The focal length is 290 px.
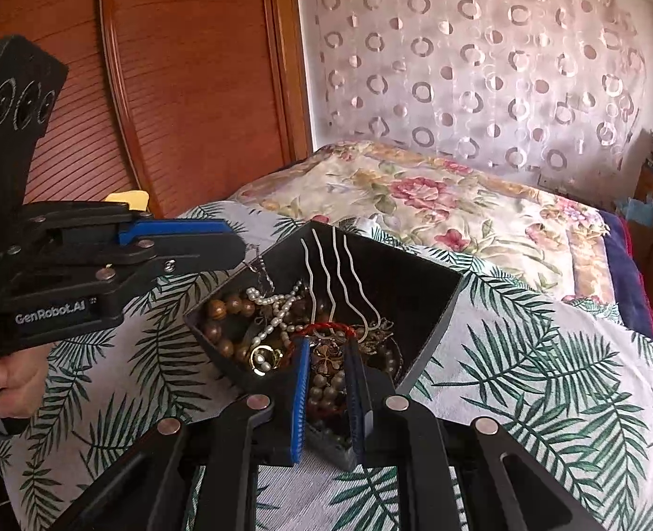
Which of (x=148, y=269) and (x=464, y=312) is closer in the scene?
(x=148, y=269)

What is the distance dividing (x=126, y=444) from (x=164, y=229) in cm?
16.1

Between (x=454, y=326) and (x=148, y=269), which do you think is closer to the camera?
(x=148, y=269)

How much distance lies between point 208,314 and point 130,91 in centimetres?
84.5

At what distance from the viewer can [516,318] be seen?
0.20 metres

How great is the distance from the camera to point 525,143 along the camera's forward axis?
1390 millimetres

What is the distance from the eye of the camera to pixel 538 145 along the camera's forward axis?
134.7 cm

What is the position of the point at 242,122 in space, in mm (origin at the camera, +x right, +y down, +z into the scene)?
(-329, -563, 1014)

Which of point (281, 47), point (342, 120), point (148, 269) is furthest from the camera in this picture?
point (342, 120)

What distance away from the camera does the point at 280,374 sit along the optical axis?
9.2cm

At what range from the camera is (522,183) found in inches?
61.15

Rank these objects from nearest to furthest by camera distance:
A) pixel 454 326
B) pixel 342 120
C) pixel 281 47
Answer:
1. pixel 454 326
2. pixel 281 47
3. pixel 342 120

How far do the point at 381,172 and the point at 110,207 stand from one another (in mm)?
1110

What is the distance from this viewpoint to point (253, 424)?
0.07 m

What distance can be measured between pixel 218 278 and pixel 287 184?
2.535 feet

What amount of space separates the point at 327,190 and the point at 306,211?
148 millimetres

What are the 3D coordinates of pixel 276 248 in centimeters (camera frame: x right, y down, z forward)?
(-3.6, -1.3, 20.9)

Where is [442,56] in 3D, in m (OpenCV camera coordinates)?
(0.717, -1.299, 1.355)

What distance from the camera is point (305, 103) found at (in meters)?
1.97

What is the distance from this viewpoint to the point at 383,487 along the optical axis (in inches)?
4.87

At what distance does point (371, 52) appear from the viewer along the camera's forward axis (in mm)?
1562

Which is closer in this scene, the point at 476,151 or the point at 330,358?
the point at 330,358

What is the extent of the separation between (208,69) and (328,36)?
1.33 metres
